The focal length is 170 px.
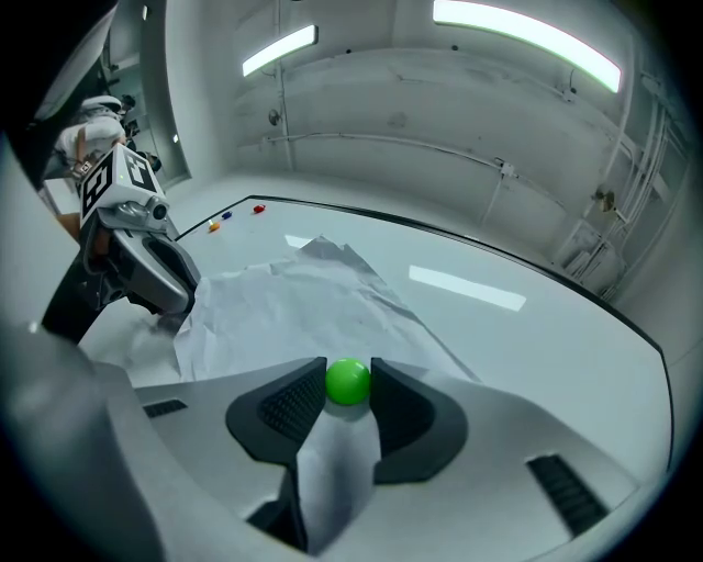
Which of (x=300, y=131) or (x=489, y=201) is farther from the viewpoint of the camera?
(x=300, y=131)

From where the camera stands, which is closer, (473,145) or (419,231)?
(419,231)

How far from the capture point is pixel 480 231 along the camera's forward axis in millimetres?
1098

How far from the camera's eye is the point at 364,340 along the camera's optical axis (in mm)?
124

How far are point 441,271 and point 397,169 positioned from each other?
1.594 metres

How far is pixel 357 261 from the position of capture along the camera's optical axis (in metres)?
0.190

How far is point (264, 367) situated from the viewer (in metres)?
0.113

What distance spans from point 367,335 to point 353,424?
0.210 ft

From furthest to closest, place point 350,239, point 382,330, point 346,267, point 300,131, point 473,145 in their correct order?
point 300,131 → point 473,145 → point 350,239 → point 346,267 → point 382,330

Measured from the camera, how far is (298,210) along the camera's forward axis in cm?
31.7

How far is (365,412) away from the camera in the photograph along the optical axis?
8.4 centimetres

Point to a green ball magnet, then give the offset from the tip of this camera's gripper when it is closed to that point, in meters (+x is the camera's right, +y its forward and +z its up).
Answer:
(349, 382), offset (0.005, -0.009, -0.013)

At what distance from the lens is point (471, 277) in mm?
164

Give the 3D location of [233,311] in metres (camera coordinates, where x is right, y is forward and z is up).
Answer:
(-0.115, 0.139, -0.030)

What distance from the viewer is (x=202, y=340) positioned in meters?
0.129

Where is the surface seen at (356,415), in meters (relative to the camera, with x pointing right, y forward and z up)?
(0.002, 0.084, -0.082)

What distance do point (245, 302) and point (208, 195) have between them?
8.811 ft

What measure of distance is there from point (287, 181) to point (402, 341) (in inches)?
84.98
